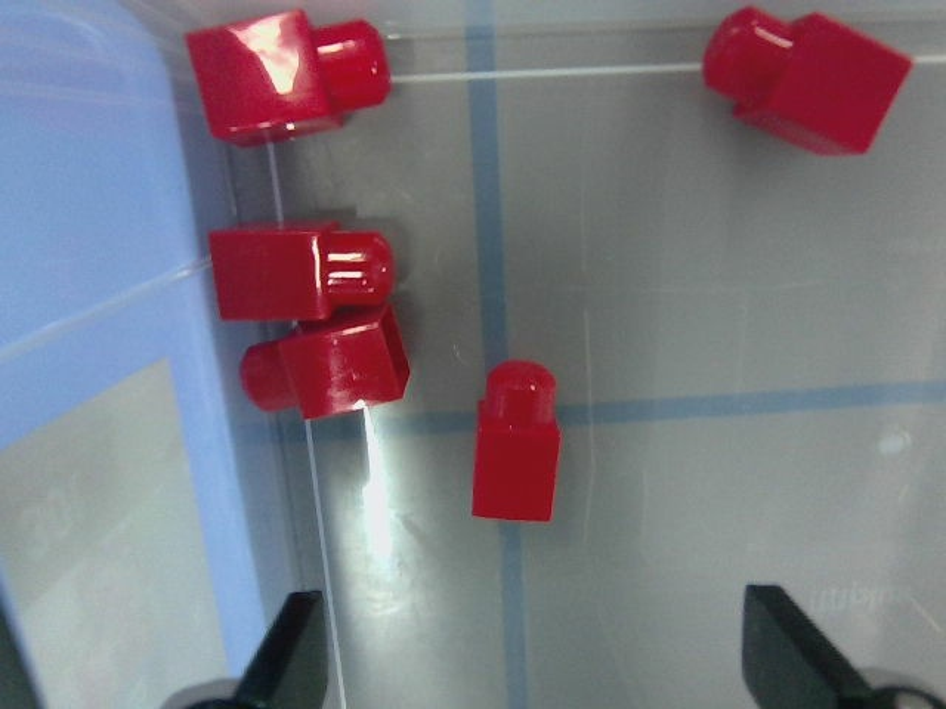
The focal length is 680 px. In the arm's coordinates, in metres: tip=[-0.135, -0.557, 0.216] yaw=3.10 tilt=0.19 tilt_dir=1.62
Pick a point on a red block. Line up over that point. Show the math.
Red block: at (809, 80)
Going straight down, the gripper lands at: (506, 437)
Offset right in the image ~ 0.094 m
Offset up in the image ~ 0.122 m
Image right, in the arm's axes = (cos(yaw), sin(yaw)) = (cos(3.10), sin(3.10)) = (-0.999, 0.042)
Image up, in the arm's axes = (-sin(yaw), cos(yaw)) = (-0.042, -0.999)
Move = offset right * image right + offset up * image up = 0.094 * (-0.999, 0.042) + 0.122 * (-0.042, -0.999) = (-0.099, -0.118) m
Goal = tip + move = (-0.135, -0.557) + (-0.099, -0.118) = (-0.234, -0.675) m
Distance to move = sqrt((-0.099)**2 + (-0.118)**2) = 0.154 m
Lined up before the move (within 0.02 m)? 0.154 >= 0.02, so no
